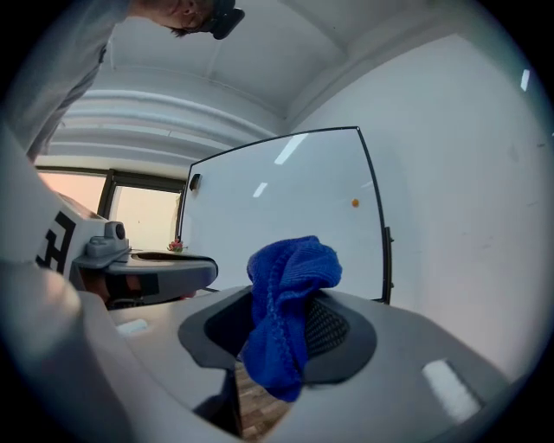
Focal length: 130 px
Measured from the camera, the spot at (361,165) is 56.9 cm away.
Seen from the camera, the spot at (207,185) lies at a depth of 81.6 cm.
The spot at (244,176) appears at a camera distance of 74.1 cm.
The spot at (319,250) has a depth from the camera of 9.0 cm.
